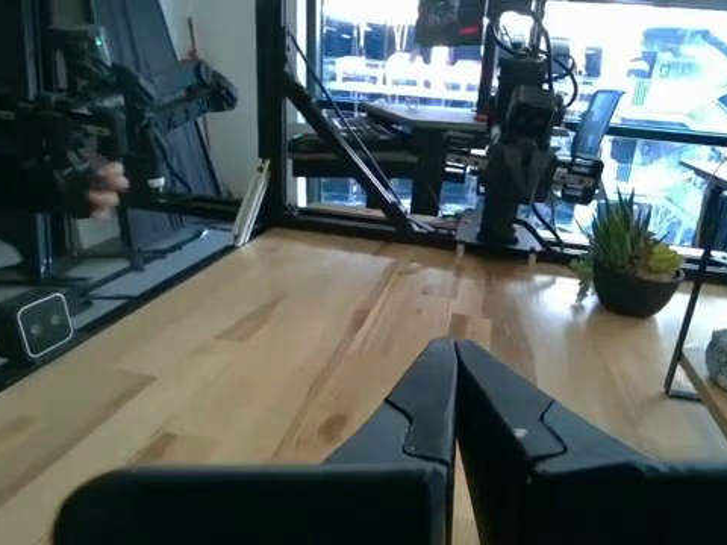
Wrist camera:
| farther of pixel (332,129) and pixel (176,460) | Pixel (332,129) |
| deeper object, pixel (429,71) vs pixel (356,376) | Pixel (429,71) |
| straight-line distance pixel (93,227) to pixel (429,71) | 95 inches |
| Euclidean distance pixel (176,460) to pixel (332,129) | 21 inches |
| nearer of pixel (714,124) and pixel (524,298) | Pixel (524,298) |
